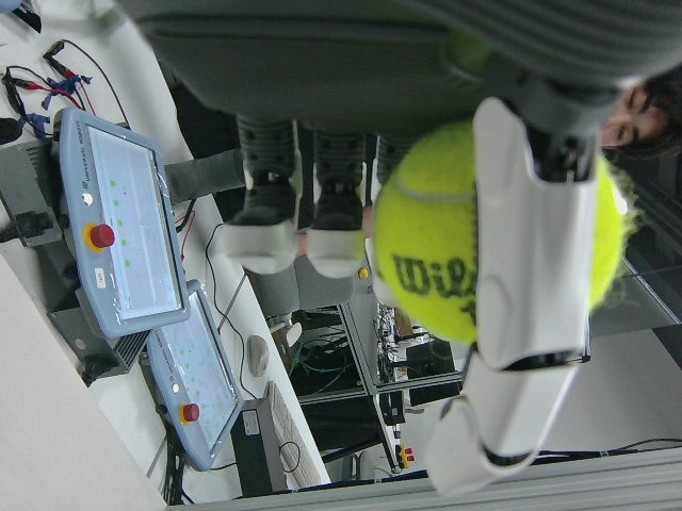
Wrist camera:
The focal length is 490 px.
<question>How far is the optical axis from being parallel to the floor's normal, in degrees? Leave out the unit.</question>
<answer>80</answer>
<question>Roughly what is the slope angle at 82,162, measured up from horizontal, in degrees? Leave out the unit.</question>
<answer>3</answer>
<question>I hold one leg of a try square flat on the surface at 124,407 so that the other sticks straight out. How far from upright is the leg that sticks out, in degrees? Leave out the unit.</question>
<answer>0</answer>
